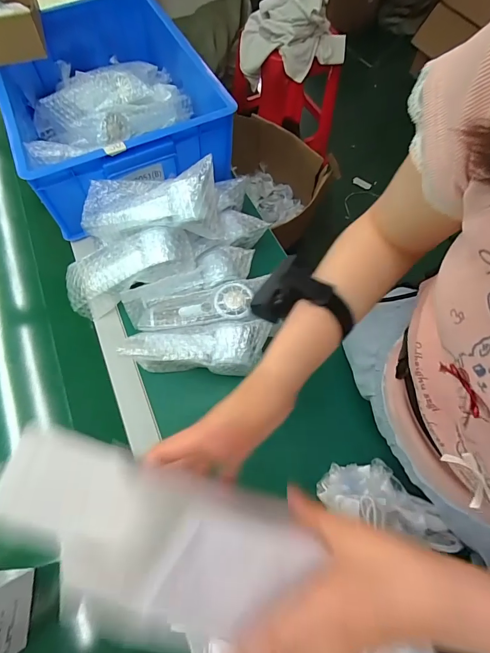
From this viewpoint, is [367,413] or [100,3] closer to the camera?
[367,413]

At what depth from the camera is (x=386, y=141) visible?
5.406 feet

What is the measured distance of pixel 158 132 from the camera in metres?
0.502

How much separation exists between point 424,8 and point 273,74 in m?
1.498

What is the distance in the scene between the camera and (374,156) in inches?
64.77

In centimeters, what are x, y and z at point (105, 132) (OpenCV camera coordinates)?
(-23.6, -33.0, 56.0)

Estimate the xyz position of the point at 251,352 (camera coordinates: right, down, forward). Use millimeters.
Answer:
(5, 31, 491)

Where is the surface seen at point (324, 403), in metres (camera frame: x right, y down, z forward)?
(0.118, 0.113, 0.585)

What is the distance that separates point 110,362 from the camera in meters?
0.541

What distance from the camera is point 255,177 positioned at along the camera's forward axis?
4.845ft

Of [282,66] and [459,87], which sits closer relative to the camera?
[459,87]

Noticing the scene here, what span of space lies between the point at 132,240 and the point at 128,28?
559mm

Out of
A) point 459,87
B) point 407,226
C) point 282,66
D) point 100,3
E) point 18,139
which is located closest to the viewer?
point 459,87

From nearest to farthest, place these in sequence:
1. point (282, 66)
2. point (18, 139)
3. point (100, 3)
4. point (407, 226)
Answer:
point (407, 226)
point (18, 139)
point (100, 3)
point (282, 66)

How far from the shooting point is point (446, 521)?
0.450 metres

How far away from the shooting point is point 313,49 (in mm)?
1145

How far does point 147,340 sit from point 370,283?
0.937 ft

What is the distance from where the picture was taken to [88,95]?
60.7 cm

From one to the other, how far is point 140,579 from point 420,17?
2.931 meters

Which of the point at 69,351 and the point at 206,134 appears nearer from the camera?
the point at 206,134

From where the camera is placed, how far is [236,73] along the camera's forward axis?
4.891 ft

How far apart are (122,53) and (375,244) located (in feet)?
2.588

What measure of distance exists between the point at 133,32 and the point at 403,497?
3.182 ft
